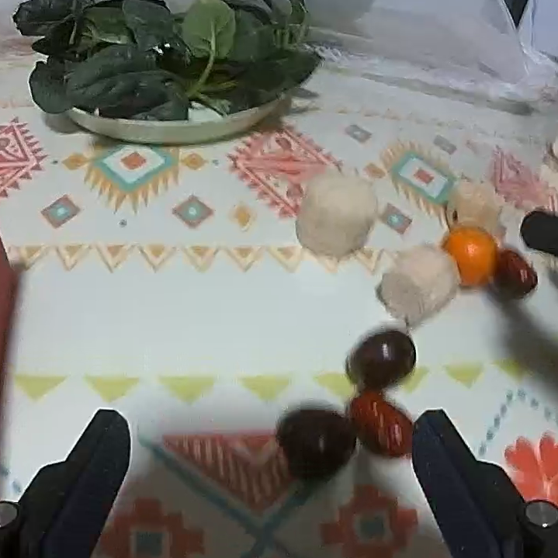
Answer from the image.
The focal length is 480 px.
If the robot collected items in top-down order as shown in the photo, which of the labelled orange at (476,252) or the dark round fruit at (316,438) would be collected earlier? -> the labelled orange
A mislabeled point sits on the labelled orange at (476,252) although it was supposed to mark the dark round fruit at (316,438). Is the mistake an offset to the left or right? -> right
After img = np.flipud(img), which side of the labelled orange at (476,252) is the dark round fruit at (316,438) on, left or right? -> left
